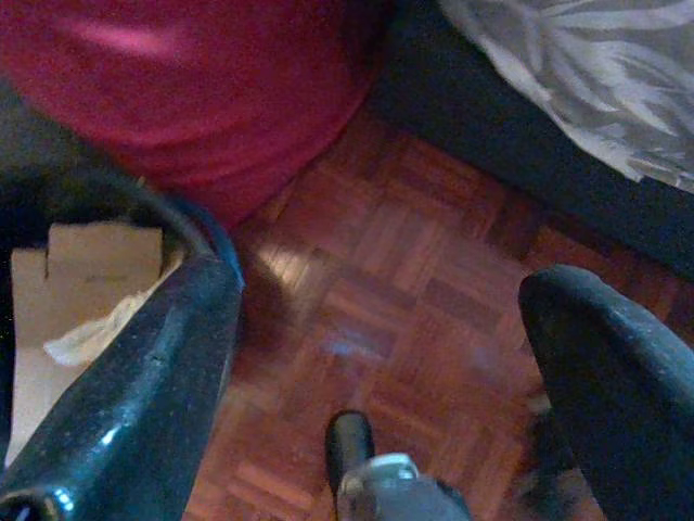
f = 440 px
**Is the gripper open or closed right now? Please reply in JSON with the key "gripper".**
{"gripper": "open"}

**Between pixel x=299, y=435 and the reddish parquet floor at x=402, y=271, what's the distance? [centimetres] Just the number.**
29.1

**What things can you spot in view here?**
Gripper fingers, parquet floor, dark bin, cardboard, red fabric, leaf-patterned cloth, dark-handled object

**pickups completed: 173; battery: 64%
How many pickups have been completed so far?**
173 pickups

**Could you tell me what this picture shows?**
A dim view looking down past two dark gripper fingers at a reddish parquet floor, with a dark bin holding cardboard on the left, something covered in red fabric at the top, and a leaf-patterned cloth at the upper right.

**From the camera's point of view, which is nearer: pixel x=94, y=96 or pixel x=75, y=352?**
pixel x=94, y=96

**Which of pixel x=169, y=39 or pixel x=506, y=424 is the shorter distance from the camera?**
pixel x=169, y=39

